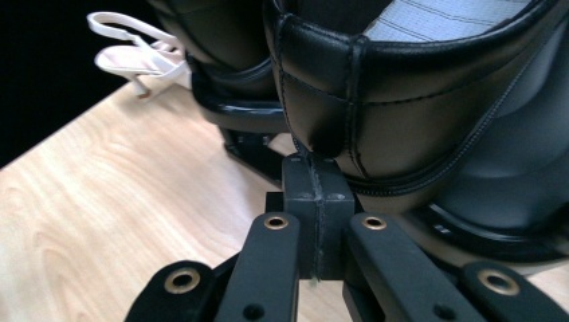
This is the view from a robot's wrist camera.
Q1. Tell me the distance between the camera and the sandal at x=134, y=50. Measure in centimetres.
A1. It's 36.5 cm away.

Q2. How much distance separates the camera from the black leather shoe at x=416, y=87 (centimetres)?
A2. 6.9 cm from the camera.

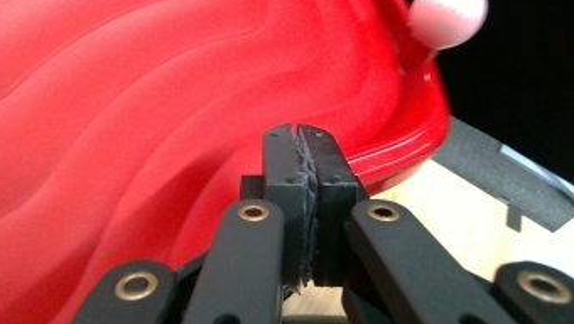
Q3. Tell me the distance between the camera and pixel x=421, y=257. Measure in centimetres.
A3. It's 6.3 cm away.

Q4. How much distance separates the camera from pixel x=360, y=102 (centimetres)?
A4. 16.6 cm from the camera.

